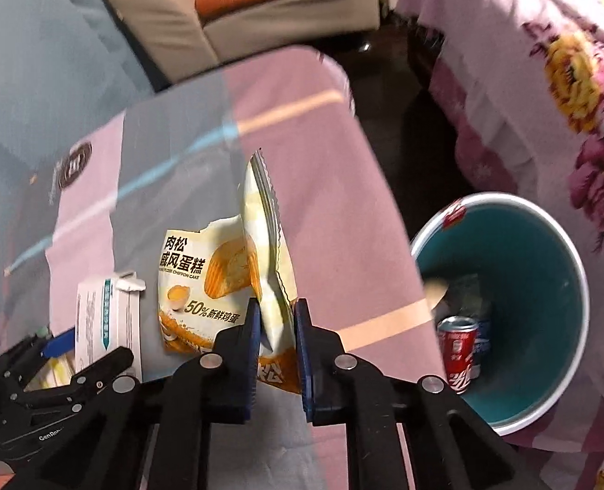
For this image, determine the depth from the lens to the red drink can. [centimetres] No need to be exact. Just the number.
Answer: 29
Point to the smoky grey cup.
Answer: Not found
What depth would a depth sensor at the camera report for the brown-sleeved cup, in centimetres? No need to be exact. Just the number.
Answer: Brown-sleeved cup not visible
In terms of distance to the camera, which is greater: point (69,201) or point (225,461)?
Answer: point (69,201)
